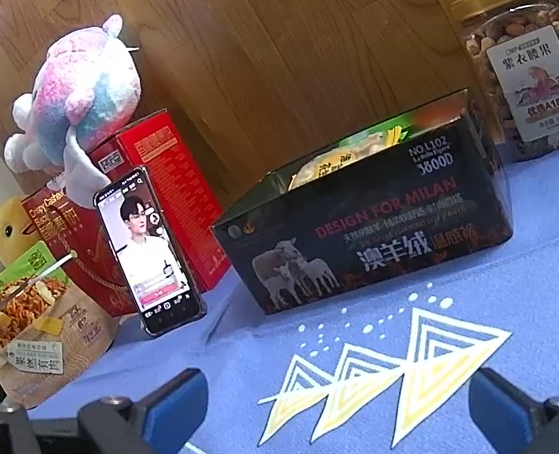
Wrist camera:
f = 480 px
Prompt: Which is farther out, the black tin box at (369, 232) or the red biscuit box at (165, 180)?
(A) the black tin box (B) the red biscuit box
Response: B

Prompt: Which is farther out, the surface at (15, 145) or the pastel plush toy at (78, 102)?
(A) the pastel plush toy at (78, 102) (B) the surface at (15, 145)
Response: B

Prompt: Which is farther out, the phone at (150, 249) or the surface at (145, 80)?
(A) the surface at (145, 80) (B) the phone at (150, 249)
Response: A

Prompt: Which is farther out, the surface at (12, 131) or the surface at (148, 123)?
(A) the surface at (12, 131) (B) the surface at (148, 123)
Response: A

